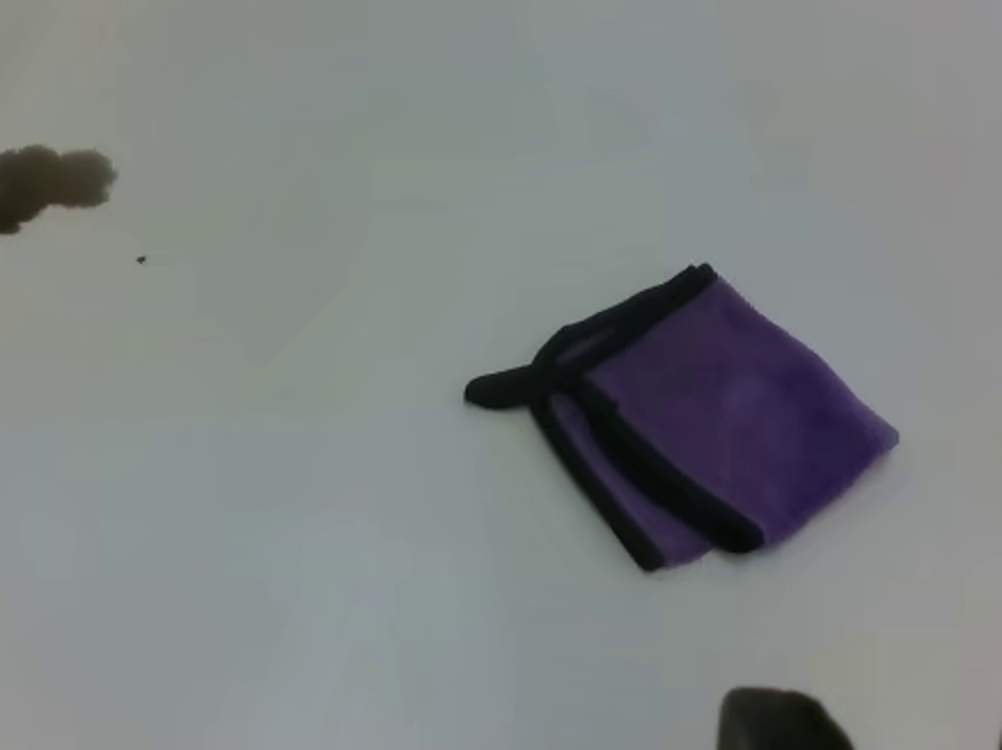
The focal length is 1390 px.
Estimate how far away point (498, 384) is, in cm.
56.0
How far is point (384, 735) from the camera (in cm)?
48.6
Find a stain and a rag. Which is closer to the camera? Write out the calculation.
Stain: at (42, 184), depth: about 62.1 cm
Rag: at (705, 413), depth: about 54.9 cm
Depths: 54.9 < 62.1
Answer: rag
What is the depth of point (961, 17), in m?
0.691
